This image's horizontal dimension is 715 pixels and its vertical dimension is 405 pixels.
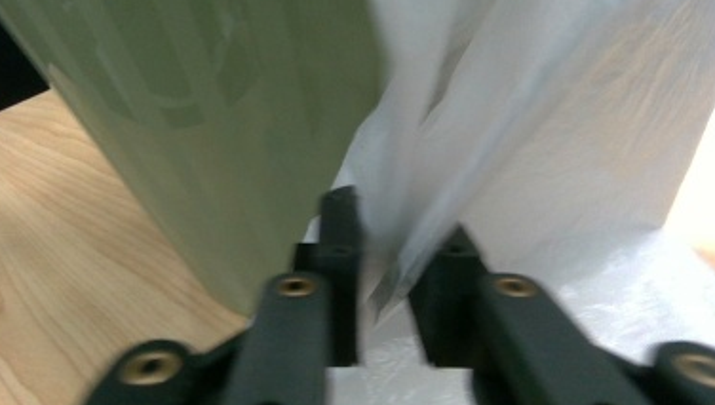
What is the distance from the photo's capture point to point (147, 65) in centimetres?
10.8

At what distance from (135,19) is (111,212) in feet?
0.68

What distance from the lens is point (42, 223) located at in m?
0.27

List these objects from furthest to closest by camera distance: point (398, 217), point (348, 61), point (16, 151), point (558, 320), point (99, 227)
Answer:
point (16, 151) > point (99, 227) > point (348, 61) > point (398, 217) > point (558, 320)

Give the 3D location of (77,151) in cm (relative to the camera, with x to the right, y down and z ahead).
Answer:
(-23.6, -4.3, 33.8)

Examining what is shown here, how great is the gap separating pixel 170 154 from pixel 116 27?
0.04 meters

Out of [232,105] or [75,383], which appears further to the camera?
[75,383]

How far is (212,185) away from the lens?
139mm

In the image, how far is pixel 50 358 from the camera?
19.0 centimetres

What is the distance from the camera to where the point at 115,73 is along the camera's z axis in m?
0.11

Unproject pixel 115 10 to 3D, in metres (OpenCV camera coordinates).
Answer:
(-0.060, -0.047, 0.098)

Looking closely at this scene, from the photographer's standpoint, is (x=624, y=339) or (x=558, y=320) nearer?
(x=558, y=320)

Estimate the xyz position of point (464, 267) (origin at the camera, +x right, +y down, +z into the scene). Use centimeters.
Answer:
(2.0, 1.2, 7.7)

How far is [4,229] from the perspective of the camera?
10.56 inches

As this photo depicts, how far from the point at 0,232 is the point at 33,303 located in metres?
0.09

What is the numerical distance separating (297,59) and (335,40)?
0.038 feet

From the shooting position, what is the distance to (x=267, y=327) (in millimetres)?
60

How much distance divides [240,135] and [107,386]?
0.09 metres

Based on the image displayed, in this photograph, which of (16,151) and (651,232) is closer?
(651,232)

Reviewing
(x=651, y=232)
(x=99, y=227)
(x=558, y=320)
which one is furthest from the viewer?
(x=99, y=227)

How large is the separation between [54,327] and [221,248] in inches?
4.53

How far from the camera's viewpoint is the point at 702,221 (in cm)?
21.2

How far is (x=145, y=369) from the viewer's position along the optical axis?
2.13 inches
